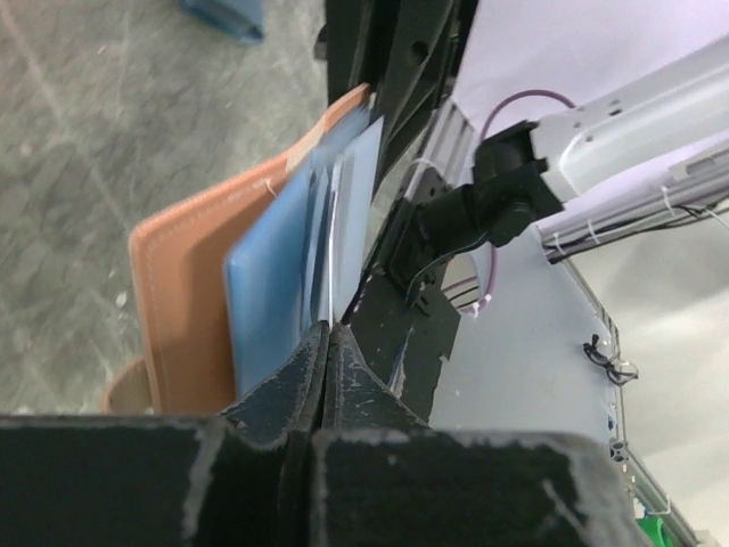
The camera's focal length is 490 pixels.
Pixel column 408, row 351 sits deeper in the scene than pixel column 411, row 424, by 363 millimeters.
Measured from the camera, pixel column 418, row 163 is 586 millimeters away.
The straight-line distance between pixel column 408, row 351 and pixel column 411, row 424 is 367 millimeters.
Pixel column 19, row 67 sits 274 millimeters from the camera.
